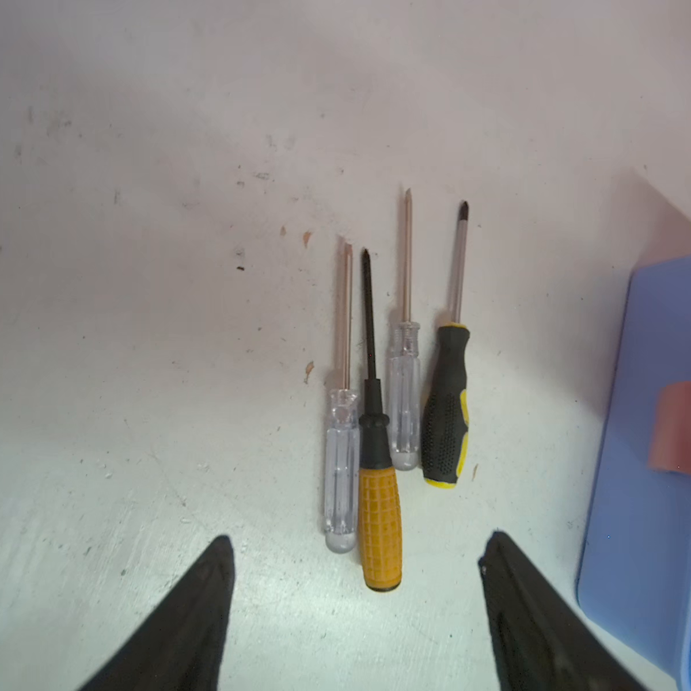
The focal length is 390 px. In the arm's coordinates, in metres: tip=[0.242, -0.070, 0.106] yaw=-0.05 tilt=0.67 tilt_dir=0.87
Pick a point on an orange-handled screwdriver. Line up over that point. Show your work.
Orange-handled screwdriver: pixel (379, 520)
Where the gripper would land: (260, 463)
Gap right in the picture ~ 0.053 m
Gap up in the picture ~ -0.026 m
Picture right, in the arm's axes = (cos(yaw), sin(yaw)) = (cos(-0.05), sin(-0.05)) = (0.999, -0.050)
Picture up, in the arm's axes = (-sin(yaw), cos(yaw)) = (0.050, 0.999)
Move = gap right * picture right + gap up * picture up = 0.053 * (0.999, -0.050) + (-0.026) * (0.050, 0.999) = (0.052, -0.029) m
Goal = tip + move = (0.242, -0.070) + (0.052, -0.029) = (0.294, -0.099) m
Distance to move = sqrt(0.052**2 + (-0.029)**2) = 0.060 m
Lined up before the move (within 0.02 m)? 0.060 >= 0.02, so no
